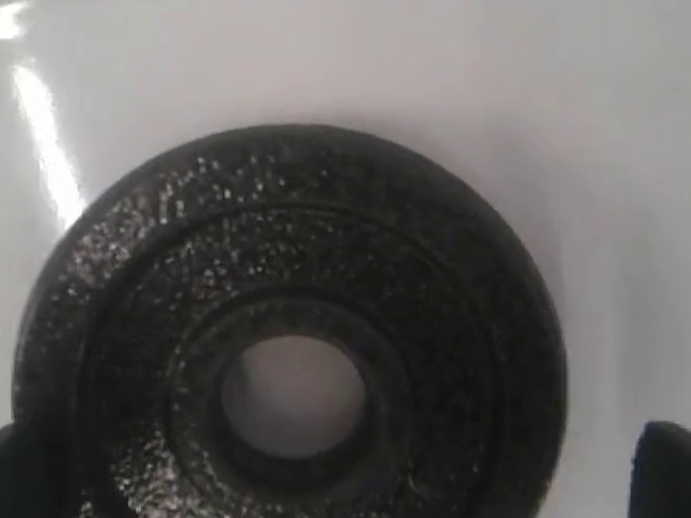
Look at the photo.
the black plate at (289, 393) lateral offset from the fingertips (metres; positive means left): 0.01
gripper advance needed to reach the black plate at (289, 393) (metres): 0.03
